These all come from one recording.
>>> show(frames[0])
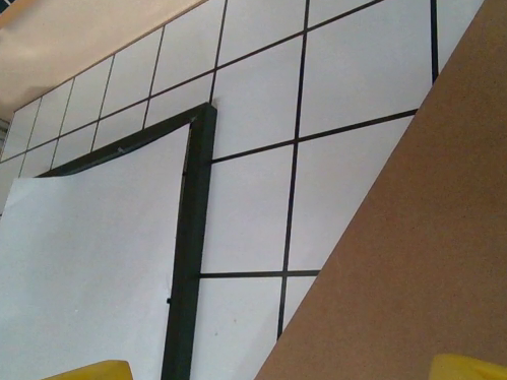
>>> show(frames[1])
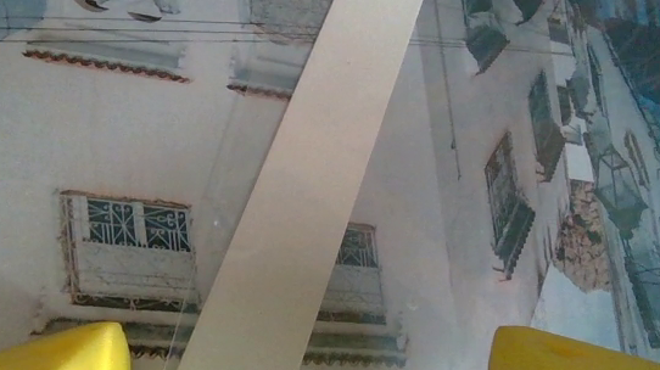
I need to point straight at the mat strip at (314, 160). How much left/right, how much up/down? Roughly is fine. Right by 0 cm and up by 2 cm.
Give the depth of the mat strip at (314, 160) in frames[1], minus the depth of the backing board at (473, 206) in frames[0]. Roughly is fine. -9 cm.
